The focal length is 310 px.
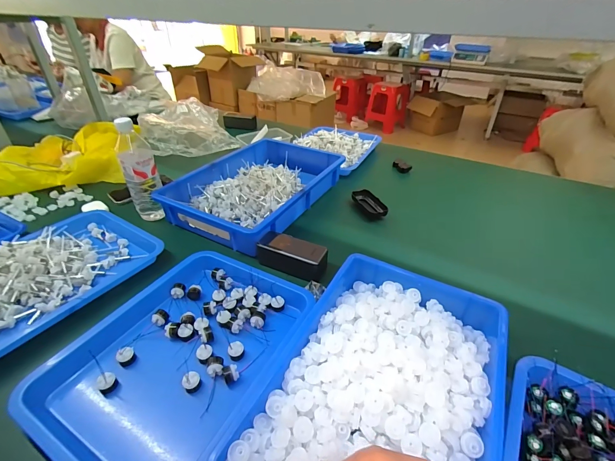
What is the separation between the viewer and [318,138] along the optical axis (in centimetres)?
102.6

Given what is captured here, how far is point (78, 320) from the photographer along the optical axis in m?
0.52

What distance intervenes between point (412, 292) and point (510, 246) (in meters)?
0.52

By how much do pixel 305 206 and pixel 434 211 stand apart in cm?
42.3

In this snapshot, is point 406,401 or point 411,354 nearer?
point 406,401

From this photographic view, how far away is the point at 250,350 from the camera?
1.473ft

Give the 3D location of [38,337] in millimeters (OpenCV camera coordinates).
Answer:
(-424, 169, 482)

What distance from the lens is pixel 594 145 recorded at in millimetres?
1616

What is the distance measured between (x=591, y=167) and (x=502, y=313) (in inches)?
70.31

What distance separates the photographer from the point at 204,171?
788 mm

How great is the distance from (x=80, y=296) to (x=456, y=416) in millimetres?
573

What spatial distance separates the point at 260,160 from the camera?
38.20 inches

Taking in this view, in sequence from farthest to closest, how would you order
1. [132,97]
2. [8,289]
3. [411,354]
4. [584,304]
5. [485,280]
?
[132,97] → [485,280] → [584,304] → [8,289] → [411,354]

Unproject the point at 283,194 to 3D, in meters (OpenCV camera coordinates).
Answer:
(-0.062, -0.090, 0.775)

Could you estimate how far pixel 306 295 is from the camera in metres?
0.50

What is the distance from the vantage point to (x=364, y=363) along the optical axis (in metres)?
0.38

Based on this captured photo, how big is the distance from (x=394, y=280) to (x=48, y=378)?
1.678 ft

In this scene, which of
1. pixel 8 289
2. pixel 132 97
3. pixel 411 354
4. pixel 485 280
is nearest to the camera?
pixel 411 354

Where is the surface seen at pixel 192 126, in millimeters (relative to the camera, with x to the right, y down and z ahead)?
(-396, -358, 1054)

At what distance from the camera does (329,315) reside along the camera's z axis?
0.44 m

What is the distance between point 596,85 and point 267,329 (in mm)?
2697
